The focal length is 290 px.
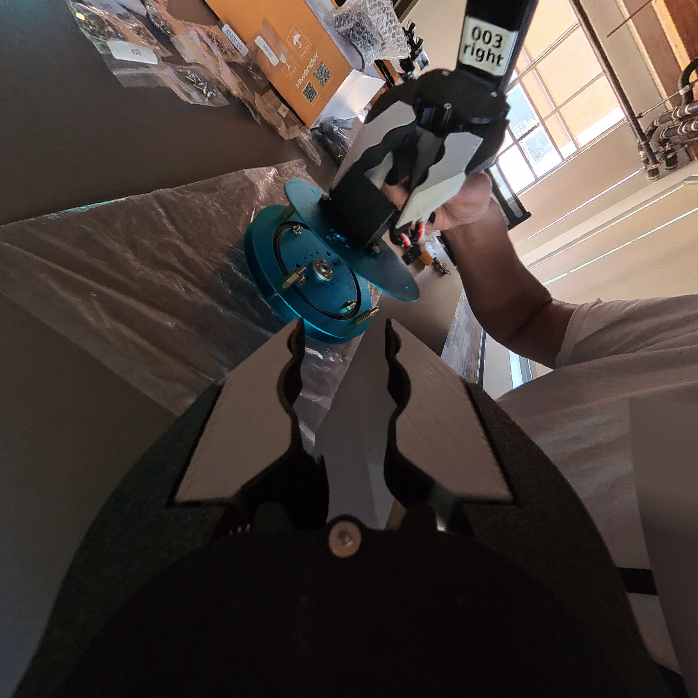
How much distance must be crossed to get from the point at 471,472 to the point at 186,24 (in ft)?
1.50

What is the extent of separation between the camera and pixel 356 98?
498mm

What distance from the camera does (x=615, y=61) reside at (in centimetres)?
403.5

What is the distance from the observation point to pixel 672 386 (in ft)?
0.82

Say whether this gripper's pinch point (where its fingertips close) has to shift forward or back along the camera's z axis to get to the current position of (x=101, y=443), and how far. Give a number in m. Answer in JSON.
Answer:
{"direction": "back", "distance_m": 0.037}

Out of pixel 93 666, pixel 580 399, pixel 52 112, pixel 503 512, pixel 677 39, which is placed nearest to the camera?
pixel 93 666

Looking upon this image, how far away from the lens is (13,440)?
9.9 cm

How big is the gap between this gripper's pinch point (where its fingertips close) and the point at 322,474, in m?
0.10

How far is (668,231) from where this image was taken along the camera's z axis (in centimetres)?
314.2

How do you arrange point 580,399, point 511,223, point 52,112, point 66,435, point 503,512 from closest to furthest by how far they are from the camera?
point 503,512
point 66,435
point 52,112
point 580,399
point 511,223

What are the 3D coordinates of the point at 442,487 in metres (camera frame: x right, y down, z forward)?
(0.020, 0.030, 0.064)

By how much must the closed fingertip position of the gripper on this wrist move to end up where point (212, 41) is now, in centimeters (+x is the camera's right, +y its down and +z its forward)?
(-14.6, -31.4, 16.0)

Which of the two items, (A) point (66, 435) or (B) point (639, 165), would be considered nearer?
(A) point (66, 435)

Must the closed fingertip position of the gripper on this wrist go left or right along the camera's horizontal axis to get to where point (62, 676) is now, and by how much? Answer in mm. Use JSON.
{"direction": "left", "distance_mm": 40}

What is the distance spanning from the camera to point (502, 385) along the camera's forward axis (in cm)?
282.8

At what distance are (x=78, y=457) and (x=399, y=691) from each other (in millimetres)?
129

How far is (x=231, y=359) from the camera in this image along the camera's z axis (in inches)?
6.74

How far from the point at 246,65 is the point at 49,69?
10.32 inches

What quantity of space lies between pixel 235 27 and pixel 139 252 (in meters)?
0.39

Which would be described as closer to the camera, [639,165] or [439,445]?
[439,445]

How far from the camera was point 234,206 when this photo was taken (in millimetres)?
230

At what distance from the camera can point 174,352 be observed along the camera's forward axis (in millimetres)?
150

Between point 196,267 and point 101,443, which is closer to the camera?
point 101,443

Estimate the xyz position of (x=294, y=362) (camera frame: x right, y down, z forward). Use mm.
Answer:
(-19, 5, 103)

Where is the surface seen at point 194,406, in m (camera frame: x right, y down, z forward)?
(-0.044, 0.017, 0.084)

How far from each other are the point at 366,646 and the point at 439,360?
7.9 centimetres

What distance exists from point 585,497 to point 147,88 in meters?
0.46
